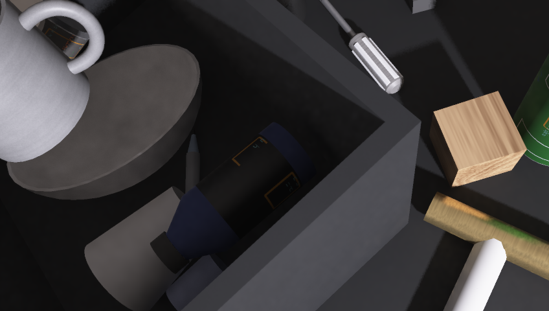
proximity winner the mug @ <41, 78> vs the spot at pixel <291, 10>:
the mug @ <41, 78>
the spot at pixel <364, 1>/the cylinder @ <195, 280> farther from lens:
the spot at pixel <364, 1>
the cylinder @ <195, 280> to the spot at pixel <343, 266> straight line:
5 inches
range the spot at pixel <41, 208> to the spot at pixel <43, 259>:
2 inches
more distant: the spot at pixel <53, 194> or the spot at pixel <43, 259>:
the spot at pixel <43, 259>
